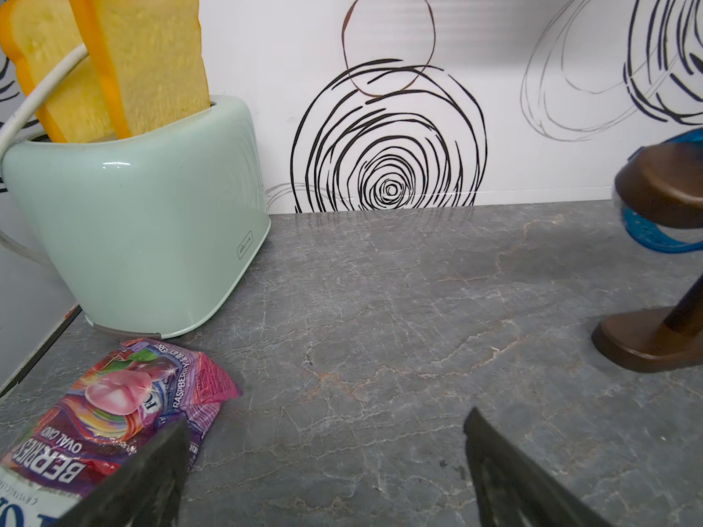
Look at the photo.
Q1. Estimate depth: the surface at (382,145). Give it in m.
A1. 0.47 m.

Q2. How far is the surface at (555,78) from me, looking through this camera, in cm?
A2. 45 cm.

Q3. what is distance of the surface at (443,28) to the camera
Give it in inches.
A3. 16 in.

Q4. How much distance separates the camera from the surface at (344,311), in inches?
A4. 12 in.

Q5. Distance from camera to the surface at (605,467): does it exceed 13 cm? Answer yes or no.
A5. Yes.

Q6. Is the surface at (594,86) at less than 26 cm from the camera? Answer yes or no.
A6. No.

